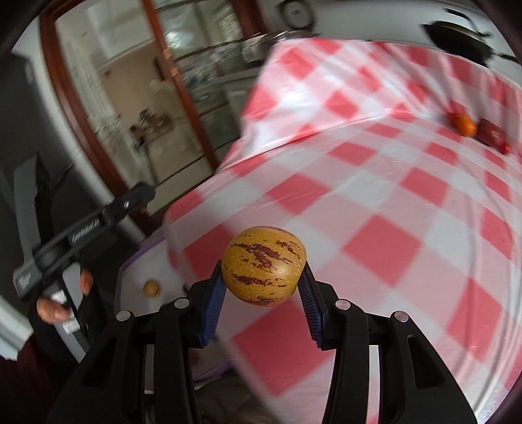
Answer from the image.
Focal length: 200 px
How much jaw opening does the yellowish fruit at (263, 262) require?
=> 4.0 centimeters
Which of the pink-and-white checked cloth at (405, 214) or the yellowish fruit at (263, 262) is the shorter distance from the camera?
=> the yellowish fruit
